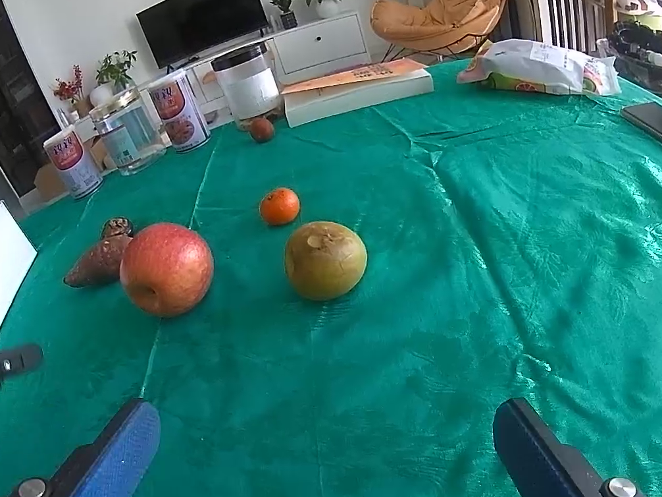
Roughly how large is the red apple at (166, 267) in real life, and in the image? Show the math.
Real size ≈ 6.7 cm
Edges: (151, 314), (181, 226)
Size in pixels = sqrt((181 - 151)^2 + (314 - 226)^2) = 93 px
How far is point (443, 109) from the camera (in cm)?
45.1
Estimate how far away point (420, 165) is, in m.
0.365
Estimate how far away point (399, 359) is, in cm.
22.0
